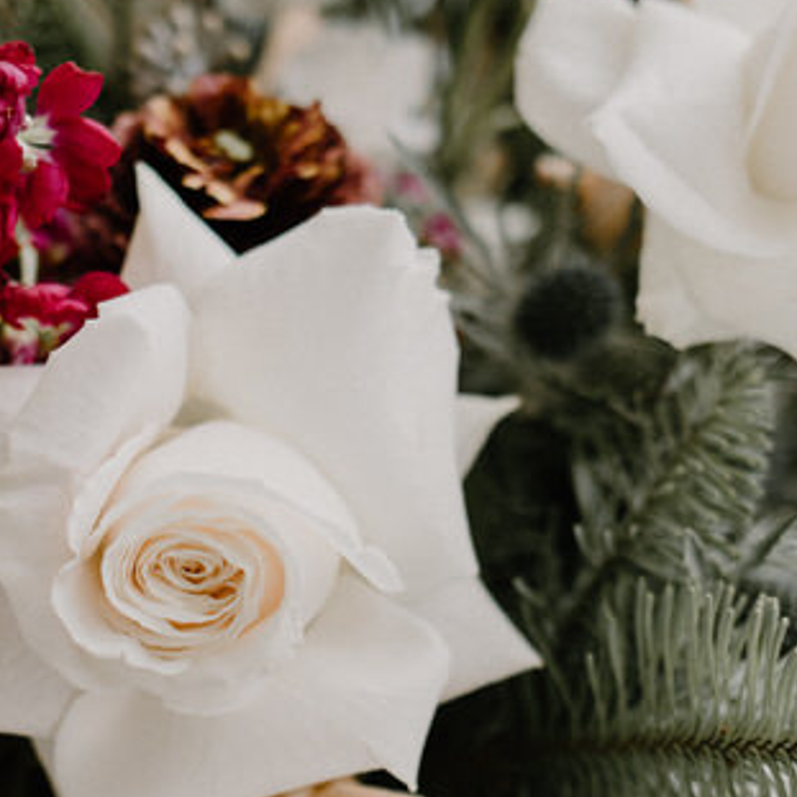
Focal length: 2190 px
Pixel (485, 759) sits 404 millimeters from the camera.
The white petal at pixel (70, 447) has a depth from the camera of 310 millimeters.
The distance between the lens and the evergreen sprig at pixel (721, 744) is 338 millimeters.
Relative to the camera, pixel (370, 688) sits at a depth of 330 millimeters.
